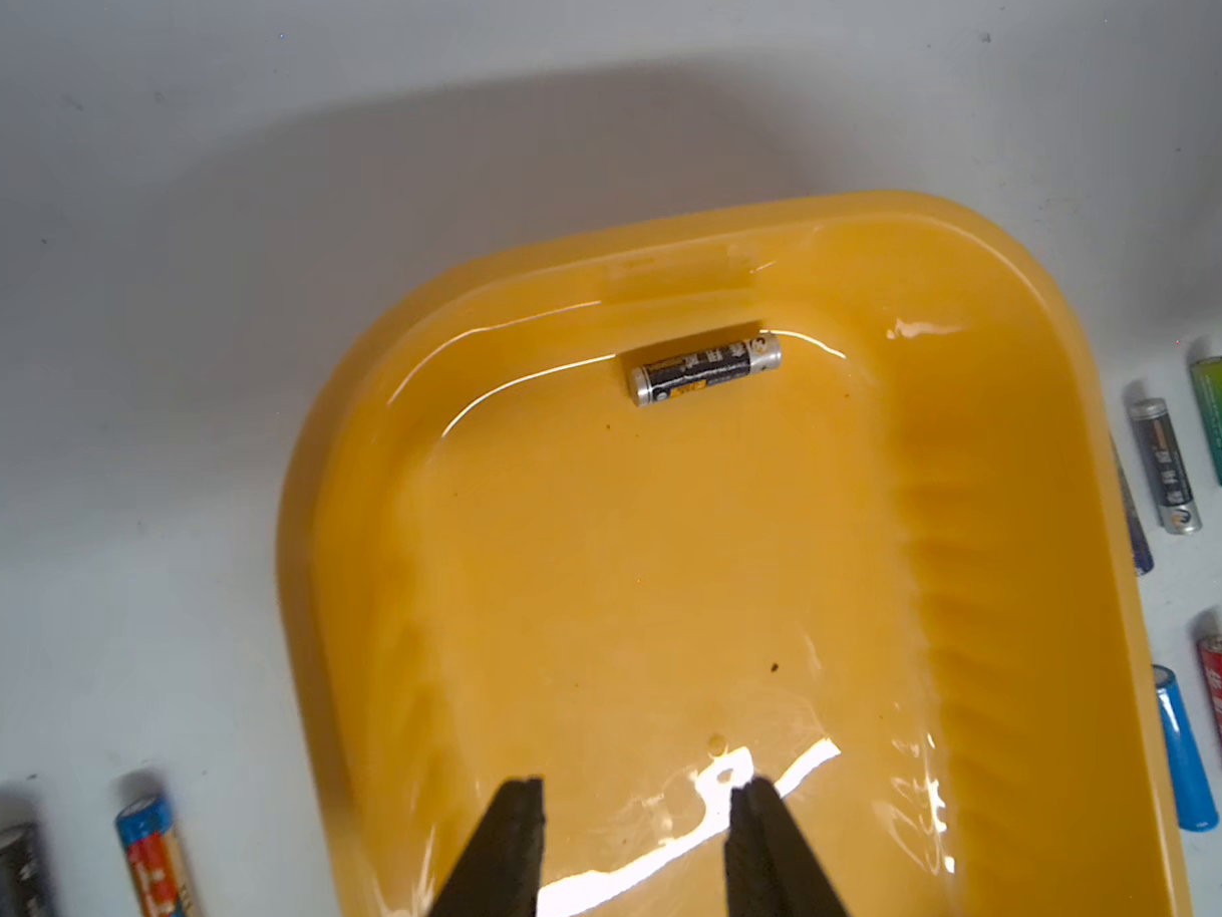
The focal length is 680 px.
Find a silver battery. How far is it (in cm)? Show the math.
Position in the image: (673, 375)
Opposite edges: (631, 389), (780, 345)
Apparent size = sqrt((780 - 631)^2 + (389 - 345)^2) = 155 px
True size ≈ 4.3 cm
Depth = focal length * true size / apparent size = 680 * 4.3 / 155 = 18.9 cm
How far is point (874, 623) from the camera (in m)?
0.201
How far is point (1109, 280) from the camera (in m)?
0.225
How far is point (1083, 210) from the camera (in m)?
0.223
